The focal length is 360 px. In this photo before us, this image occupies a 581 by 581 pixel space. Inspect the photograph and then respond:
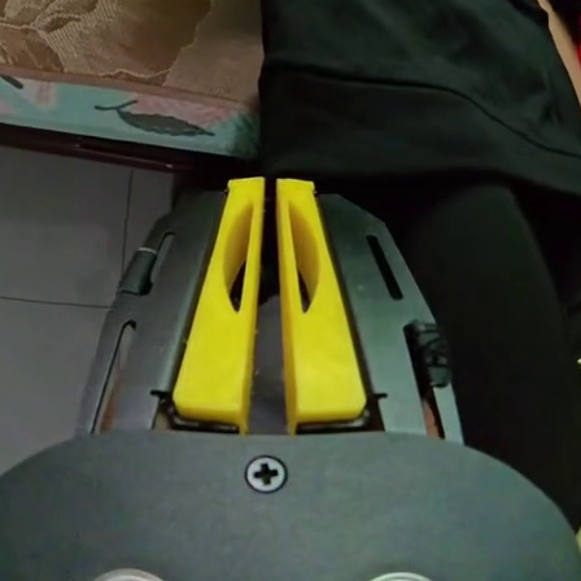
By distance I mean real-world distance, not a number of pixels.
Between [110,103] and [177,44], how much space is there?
10.1cm

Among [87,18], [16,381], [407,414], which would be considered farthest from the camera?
[16,381]

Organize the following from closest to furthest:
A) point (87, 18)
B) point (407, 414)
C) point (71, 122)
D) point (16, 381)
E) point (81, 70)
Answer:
point (407, 414) < point (87, 18) < point (81, 70) < point (71, 122) < point (16, 381)

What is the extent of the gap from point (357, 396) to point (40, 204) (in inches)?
28.71

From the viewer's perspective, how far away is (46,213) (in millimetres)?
596

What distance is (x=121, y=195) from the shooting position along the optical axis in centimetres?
67.3

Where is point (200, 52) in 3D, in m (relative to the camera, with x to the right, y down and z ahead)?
(-0.072, -0.186, 0.243)

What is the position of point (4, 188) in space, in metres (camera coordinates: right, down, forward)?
(-0.545, -0.160, 0.548)

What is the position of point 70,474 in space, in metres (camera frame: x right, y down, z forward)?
(-0.034, 0.033, 0.052)

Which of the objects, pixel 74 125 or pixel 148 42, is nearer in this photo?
pixel 148 42

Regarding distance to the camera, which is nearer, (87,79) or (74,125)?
(87,79)

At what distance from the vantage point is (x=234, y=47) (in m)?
0.25

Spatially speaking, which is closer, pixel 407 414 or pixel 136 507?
pixel 136 507

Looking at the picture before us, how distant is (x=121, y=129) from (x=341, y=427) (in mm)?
377

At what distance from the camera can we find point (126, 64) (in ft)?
0.77

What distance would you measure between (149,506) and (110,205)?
72.4 centimetres

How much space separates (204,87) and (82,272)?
508 mm

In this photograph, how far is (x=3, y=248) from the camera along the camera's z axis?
55.5cm

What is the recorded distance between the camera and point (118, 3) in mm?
185

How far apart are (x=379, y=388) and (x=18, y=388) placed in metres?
0.74

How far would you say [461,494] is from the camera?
55mm

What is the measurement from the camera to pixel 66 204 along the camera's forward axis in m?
0.62

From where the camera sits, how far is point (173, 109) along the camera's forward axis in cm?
30.8
